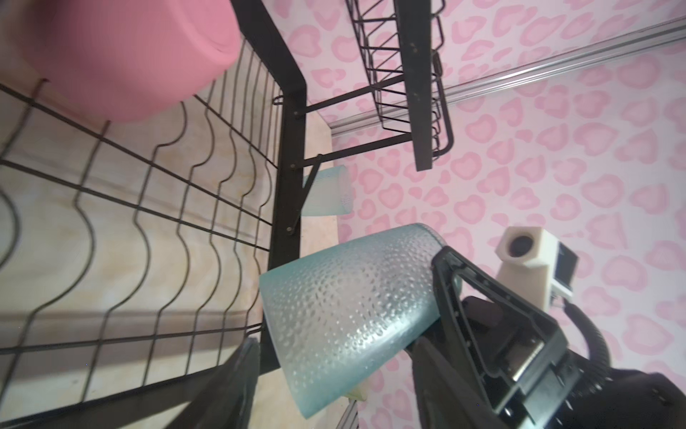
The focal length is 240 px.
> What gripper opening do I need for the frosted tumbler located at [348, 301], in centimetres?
Around 9.1 cm across.
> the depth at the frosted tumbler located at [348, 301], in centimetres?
Maybe 12.6 cm.
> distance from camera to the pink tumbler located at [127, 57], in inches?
5.1 in from the camera.
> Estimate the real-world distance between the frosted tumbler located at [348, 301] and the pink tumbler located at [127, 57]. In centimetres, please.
I get 17.2 cm.
